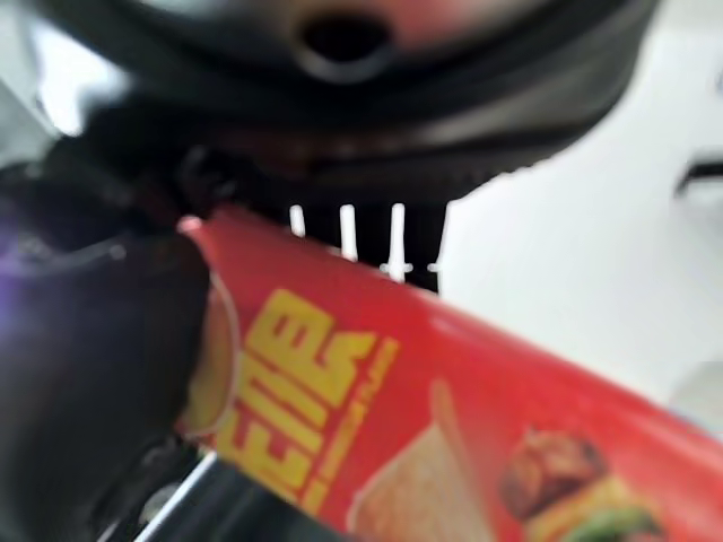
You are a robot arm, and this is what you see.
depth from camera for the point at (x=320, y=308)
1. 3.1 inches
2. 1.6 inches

1

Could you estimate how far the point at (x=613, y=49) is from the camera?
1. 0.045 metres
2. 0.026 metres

1

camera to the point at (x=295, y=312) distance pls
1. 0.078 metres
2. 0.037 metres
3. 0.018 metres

1

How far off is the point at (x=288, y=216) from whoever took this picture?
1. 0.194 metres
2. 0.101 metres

2

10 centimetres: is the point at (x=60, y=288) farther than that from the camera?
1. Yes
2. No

2

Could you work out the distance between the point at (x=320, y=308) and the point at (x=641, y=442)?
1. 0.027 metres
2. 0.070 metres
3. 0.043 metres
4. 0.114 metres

2

